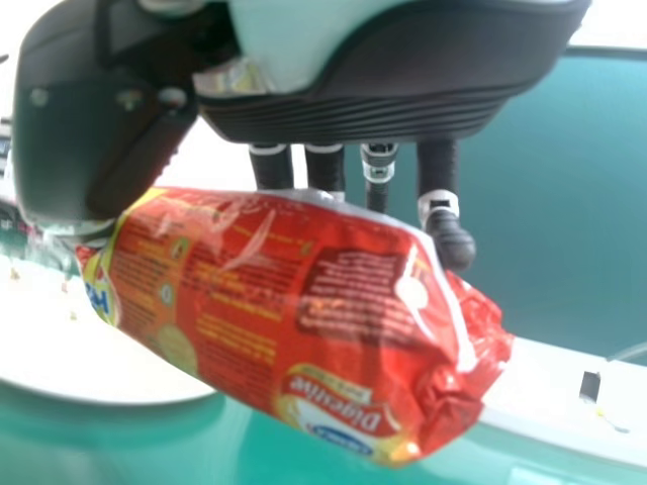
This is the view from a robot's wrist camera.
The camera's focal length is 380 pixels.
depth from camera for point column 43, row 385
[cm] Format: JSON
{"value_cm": 14.2}
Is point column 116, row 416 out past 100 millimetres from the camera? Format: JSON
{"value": true}
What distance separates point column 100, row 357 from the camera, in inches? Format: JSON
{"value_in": 9.1}
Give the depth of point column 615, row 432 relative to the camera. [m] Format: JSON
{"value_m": 0.289}
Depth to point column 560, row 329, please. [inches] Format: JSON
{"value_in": 16.5}
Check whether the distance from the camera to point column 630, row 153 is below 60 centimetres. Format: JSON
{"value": true}
